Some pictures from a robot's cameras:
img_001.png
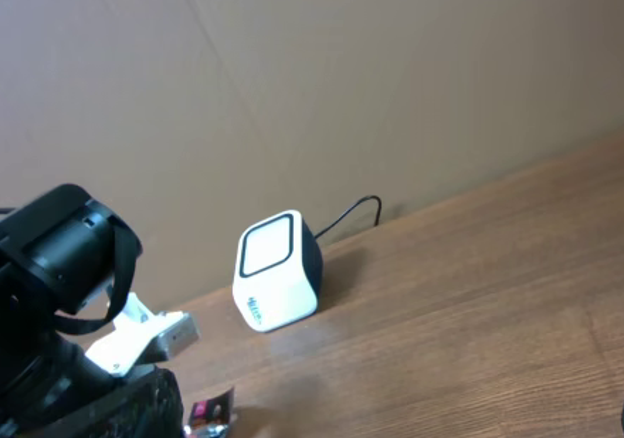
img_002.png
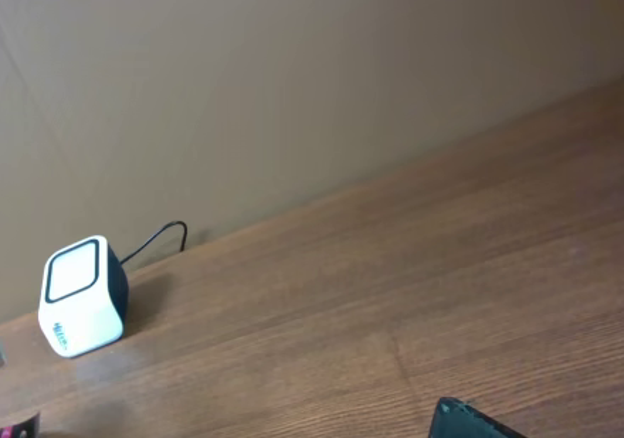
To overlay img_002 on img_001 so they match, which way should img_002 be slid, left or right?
right

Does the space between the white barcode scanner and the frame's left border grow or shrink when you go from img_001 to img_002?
shrink

